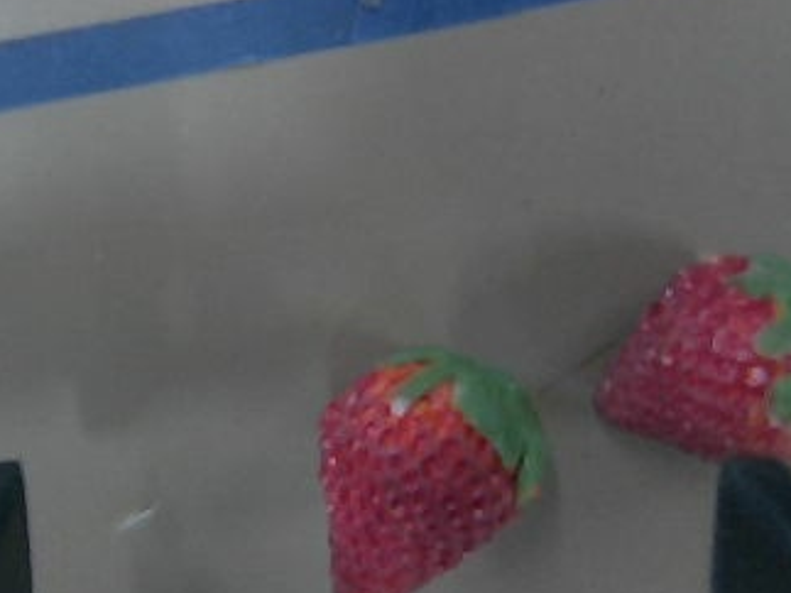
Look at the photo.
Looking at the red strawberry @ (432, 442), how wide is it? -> 3.6 cm.
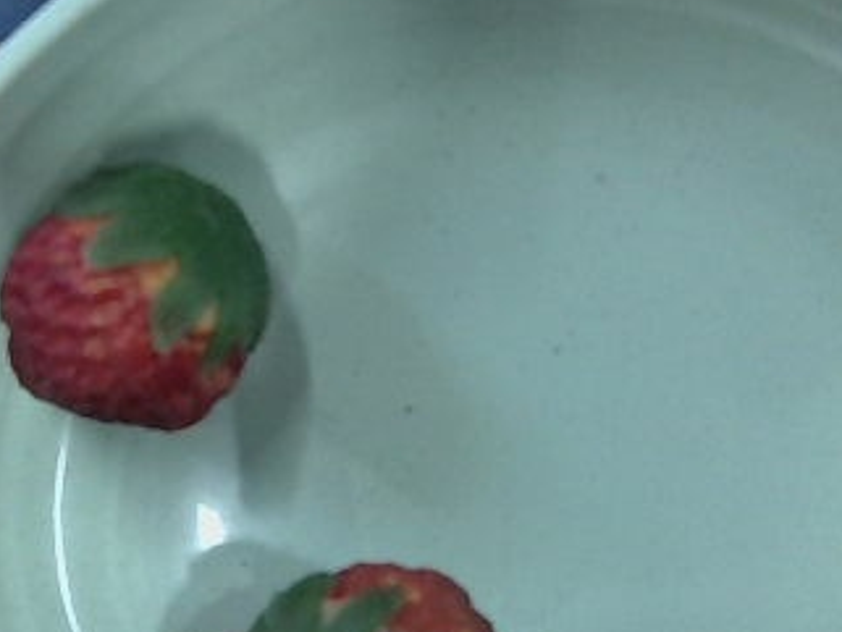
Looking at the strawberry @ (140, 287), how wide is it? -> 2.9 cm.
